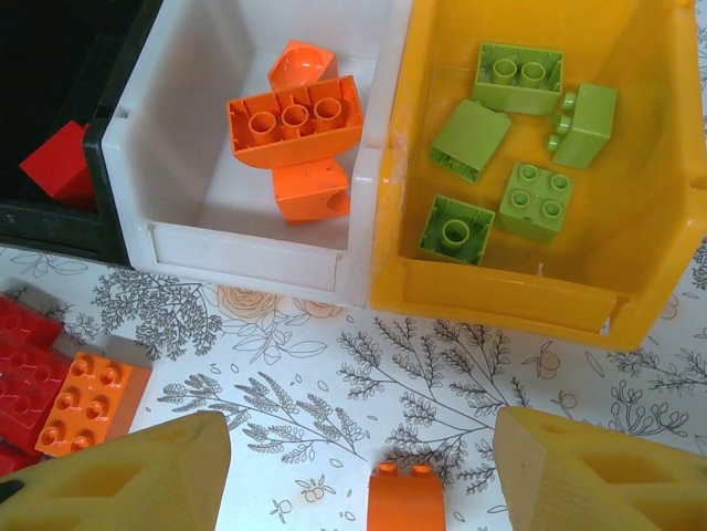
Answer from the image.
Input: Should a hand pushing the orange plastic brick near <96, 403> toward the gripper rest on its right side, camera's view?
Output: no
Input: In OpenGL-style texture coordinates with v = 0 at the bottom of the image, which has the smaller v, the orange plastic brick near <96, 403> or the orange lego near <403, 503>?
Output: the orange lego
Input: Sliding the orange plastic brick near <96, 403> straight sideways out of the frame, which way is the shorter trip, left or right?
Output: left
